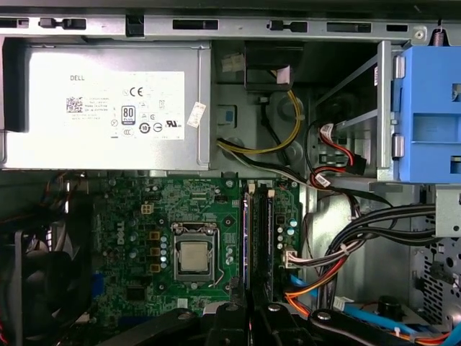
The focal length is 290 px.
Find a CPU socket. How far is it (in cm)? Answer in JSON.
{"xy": [196, 248], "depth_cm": 31.6}
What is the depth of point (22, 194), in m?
0.22
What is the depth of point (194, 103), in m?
0.18
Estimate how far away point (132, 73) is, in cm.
17.8
